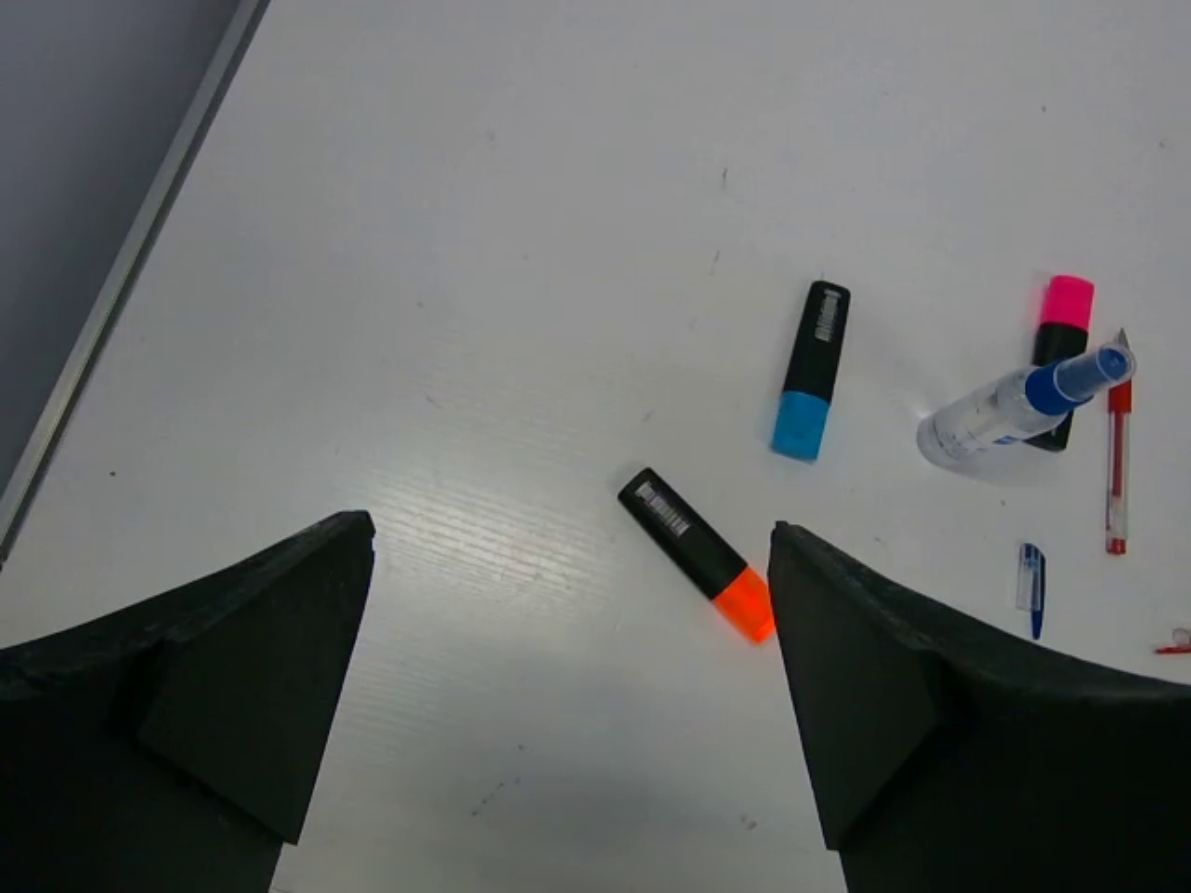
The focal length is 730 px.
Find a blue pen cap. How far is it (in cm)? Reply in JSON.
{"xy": [801, 426], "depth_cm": 39.2}
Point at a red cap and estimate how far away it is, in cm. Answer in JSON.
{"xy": [1069, 293], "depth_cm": 42.4}
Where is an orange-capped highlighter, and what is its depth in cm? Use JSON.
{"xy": [713, 566], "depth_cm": 36.9}
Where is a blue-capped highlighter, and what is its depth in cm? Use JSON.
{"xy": [808, 389], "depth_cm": 39.6}
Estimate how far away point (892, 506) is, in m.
0.400
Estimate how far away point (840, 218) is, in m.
0.438
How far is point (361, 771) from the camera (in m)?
0.348
